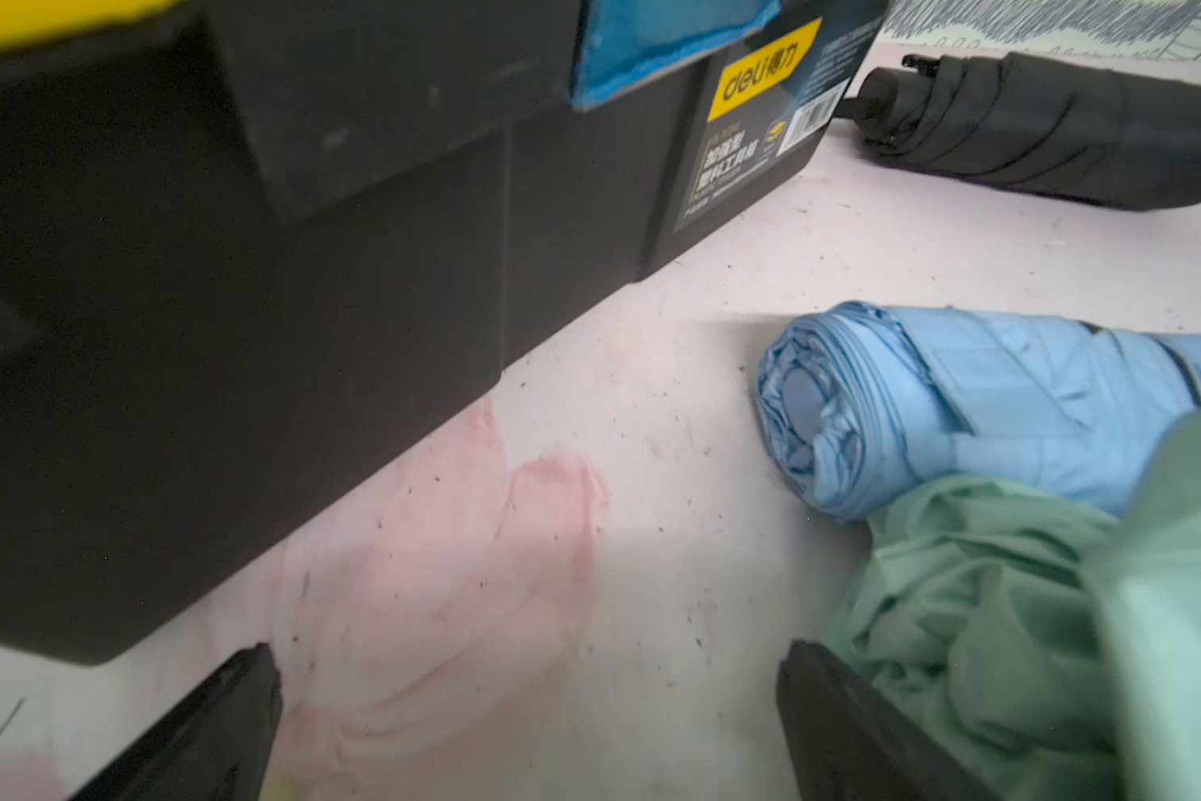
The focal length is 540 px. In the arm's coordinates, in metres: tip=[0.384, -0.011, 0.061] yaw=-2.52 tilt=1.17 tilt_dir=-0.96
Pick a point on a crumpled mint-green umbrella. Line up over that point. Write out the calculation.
Crumpled mint-green umbrella: pixel (999, 613)
Where the gripper would land: (525, 725)
Gap right in the picture ≈ 0.081 m
Gap up in the picture ≈ 0.006 m
Picture right, in the arm's axes = (cos(yaw), sin(yaw)) = (cos(-2.52), sin(-2.52)) = (-0.813, -0.582)
Picture up, in the arm's axes = (-sin(yaw), cos(yaw)) = (0.582, -0.813)
Move = gap right × picture right + gap up × picture up = 0.081 × (-0.813, -0.582) + 0.006 × (0.582, -0.813) = (-0.062, -0.052) m
Goal = tip + move = (0.384, -0.011) + (-0.062, -0.052) = (0.322, -0.063) m
Length of the move = √((-0.062)² + (-0.052)²) = 0.081 m
Lined up before moving (within 0.02 m)? 0.081 ≥ 0.02, so no
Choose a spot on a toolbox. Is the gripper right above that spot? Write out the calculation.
Toolbox: pixel (191, 283)
Where the gripper would land: (525, 725)
Gap right in the picture ≈ -0.047 m
Gap up in the picture ≈ 0.034 m
Picture right, in the arm's axes = (cos(yaw), sin(yaw)) = (cos(-2.52), sin(-2.52)) = (-0.813, -0.582)
Picture up, in the arm's axes = (-sin(yaw), cos(yaw)) = (0.582, -0.813)
Move = gap right × picture right + gap up × picture up = -0.047 × (-0.813, -0.582) + 0.034 × (0.582, -0.813) = (0.058, 0.000) m
Goal = tip + move = (0.384, -0.011) + (0.058, 0.000) = (0.442, -0.011) m
Length of the move = √(0.058² + 0.000²) = 0.058 m
Lined up (within 0.02 m)? 0.058 ≥ 0.02, so no
